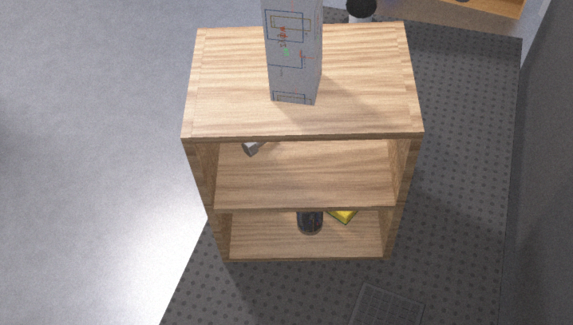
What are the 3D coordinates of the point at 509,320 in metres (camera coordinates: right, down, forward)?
(0.452, 0.320, 1.046)

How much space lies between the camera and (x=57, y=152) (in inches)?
85.24

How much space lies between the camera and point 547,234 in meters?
0.930

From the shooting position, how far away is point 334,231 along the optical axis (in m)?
1.119

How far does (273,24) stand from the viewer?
668mm

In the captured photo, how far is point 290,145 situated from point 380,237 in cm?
29.2

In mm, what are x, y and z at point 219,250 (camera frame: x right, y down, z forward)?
(-137, 180, 1059)

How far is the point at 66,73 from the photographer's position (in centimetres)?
244.4

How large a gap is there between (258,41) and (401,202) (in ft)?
1.215

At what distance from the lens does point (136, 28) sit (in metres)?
2.611

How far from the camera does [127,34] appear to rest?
2586 millimetres

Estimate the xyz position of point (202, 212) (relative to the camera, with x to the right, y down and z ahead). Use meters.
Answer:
(-0.321, 0.188, 1.965)

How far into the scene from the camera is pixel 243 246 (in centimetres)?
110.8

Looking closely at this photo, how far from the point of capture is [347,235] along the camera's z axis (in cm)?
111.2

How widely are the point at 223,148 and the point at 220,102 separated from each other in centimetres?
22.0

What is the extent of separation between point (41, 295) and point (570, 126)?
1.703 meters
